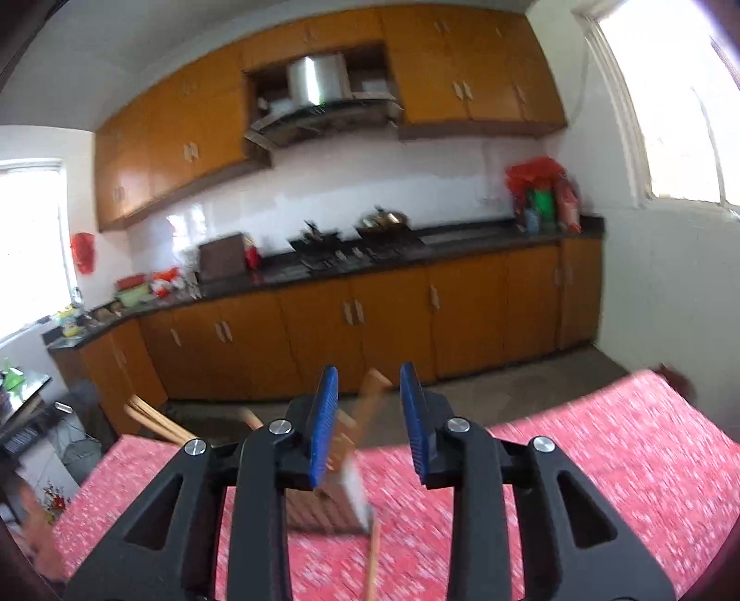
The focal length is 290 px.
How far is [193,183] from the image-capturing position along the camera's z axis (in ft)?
5.04

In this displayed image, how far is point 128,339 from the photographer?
1415mm

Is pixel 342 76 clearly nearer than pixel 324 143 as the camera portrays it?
Yes

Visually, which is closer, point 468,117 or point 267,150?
point 468,117

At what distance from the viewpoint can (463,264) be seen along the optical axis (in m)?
1.38

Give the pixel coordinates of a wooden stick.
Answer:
(370, 402)

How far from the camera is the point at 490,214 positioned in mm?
1851

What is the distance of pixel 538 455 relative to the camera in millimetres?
61

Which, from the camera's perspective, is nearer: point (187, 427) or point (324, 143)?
point (187, 427)

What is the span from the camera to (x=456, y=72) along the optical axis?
125.0 cm

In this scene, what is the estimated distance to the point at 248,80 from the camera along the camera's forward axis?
1327 mm

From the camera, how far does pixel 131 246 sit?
1981 millimetres

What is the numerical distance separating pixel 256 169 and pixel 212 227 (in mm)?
592

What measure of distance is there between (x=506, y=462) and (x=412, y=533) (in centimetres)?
31.7

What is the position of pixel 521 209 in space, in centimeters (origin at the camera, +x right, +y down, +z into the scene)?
(104.0, -62.4, 168.5)

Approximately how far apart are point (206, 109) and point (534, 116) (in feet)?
6.89

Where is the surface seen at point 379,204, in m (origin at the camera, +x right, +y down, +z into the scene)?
(0.063, -0.653, 1.863)

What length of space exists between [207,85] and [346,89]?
37.83 inches
